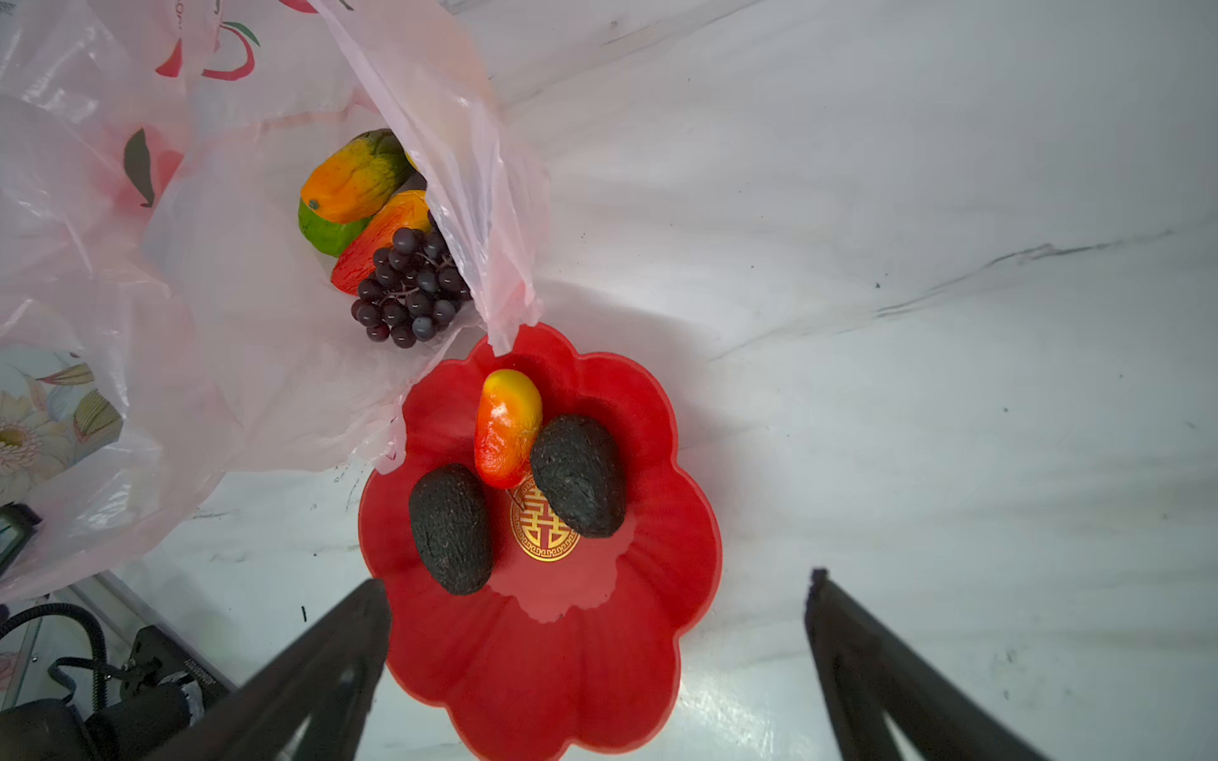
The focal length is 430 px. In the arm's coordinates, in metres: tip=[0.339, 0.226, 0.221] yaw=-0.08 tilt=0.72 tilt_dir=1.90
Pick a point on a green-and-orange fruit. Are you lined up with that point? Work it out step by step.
Green-and-orange fruit: pixel (349, 191)
Where the gripper would land if it went straight down: (682, 504)
Offset right in the image ≈ -0.232 m
Offset up in the image ≈ 0.210 m
Image right, in the arm's axes = (cos(yaw), sin(yaw)) = (cos(-0.08), sin(-0.08)) = (0.997, -0.080)
Image up, in the arm's axes = (-sin(yaw), cos(yaw)) = (0.080, 0.997)
Move = offset right · image right + offset up · image up = -0.232 · (0.997, -0.080) + 0.210 · (0.080, 0.997) = (-0.215, 0.228) m
Goal = tip + move = (0.339, 0.226) + (-0.215, 0.228) = (0.124, 0.454) m
Distance to move = √((-0.215)² + 0.228²) = 0.313 m
Lined up (within 0.02 m)? 0.313 ≥ 0.02, so no
